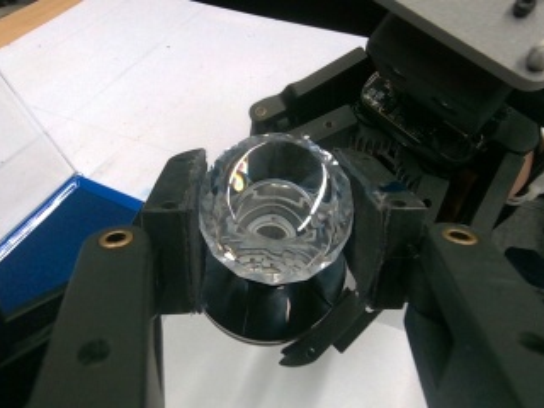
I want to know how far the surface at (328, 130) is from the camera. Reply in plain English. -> Close to 5.8 inches.
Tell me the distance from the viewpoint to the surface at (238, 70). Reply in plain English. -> 15.6 inches or so.
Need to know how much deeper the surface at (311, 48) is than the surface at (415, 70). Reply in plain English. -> Approximately 13.0 inches.
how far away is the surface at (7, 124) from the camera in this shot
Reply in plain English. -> It's 8.7 inches away.
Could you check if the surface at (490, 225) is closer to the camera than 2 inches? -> No.
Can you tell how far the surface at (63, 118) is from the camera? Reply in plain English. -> That's 12.8 inches.
